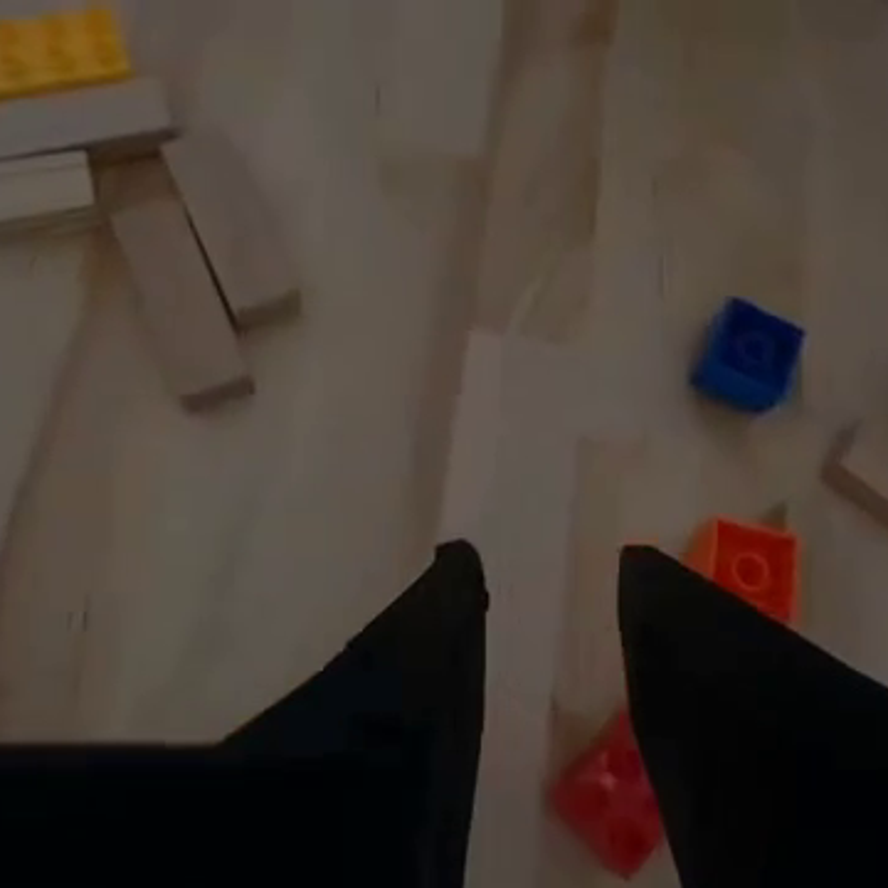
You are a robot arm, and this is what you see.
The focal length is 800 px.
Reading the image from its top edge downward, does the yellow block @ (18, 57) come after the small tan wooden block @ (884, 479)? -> no
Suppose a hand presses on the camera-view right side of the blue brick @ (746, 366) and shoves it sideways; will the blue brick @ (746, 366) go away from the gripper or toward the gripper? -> toward the gripper
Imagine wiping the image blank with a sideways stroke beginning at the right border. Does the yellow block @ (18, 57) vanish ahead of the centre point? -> no
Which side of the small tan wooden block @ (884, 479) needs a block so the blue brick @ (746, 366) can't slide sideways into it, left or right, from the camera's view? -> left
